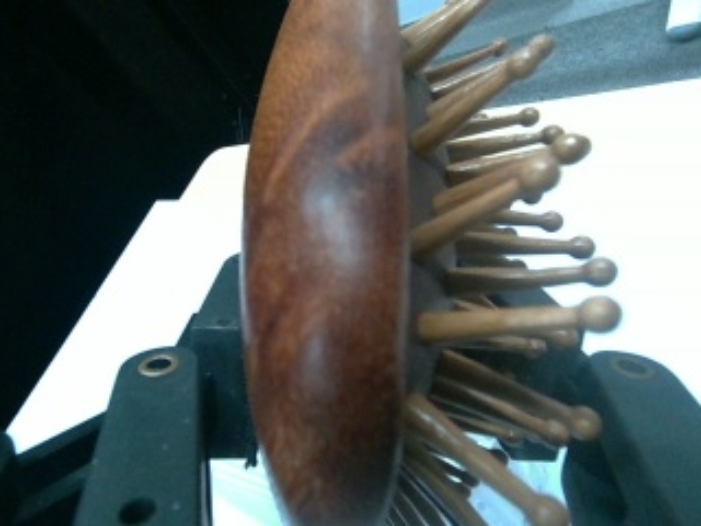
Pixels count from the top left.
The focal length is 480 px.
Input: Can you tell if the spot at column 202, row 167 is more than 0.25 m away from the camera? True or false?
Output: true
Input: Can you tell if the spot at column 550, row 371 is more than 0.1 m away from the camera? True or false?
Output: false
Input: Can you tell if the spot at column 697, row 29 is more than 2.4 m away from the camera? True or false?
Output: false
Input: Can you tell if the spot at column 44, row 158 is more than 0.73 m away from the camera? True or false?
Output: true
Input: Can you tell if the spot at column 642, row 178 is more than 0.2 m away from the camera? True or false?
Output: true
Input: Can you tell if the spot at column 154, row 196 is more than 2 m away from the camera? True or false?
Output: false
